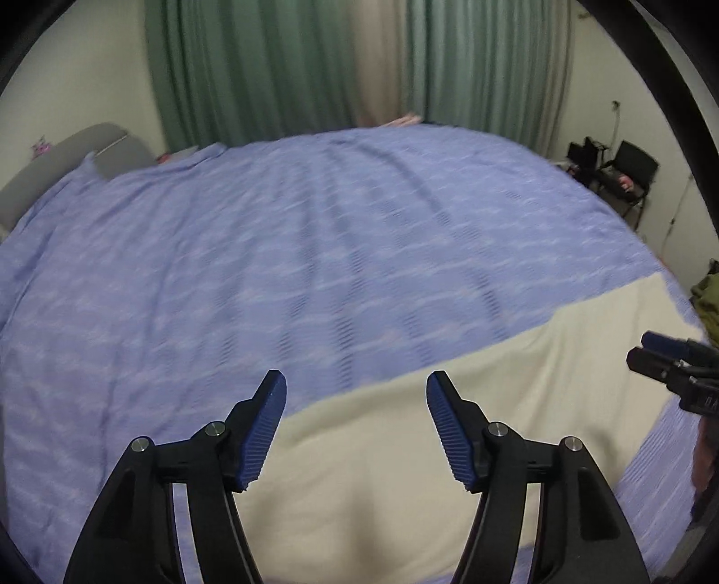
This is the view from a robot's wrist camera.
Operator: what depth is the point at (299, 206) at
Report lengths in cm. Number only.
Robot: 52.3
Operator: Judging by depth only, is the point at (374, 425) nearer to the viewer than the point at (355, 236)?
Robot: yep
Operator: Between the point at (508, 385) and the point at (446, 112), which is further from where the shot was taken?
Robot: point at (446, 112)
